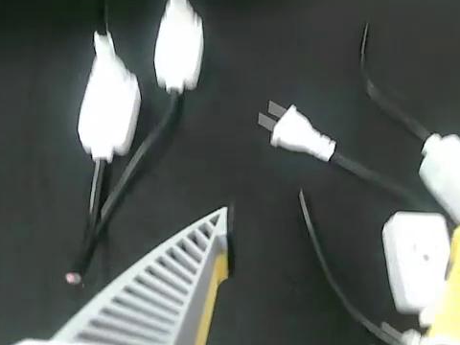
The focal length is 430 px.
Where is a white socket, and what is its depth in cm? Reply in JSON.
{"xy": [415, 259], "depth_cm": 22.5}
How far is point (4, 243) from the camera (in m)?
0.234
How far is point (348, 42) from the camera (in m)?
0.327
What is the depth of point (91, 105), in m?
0.261
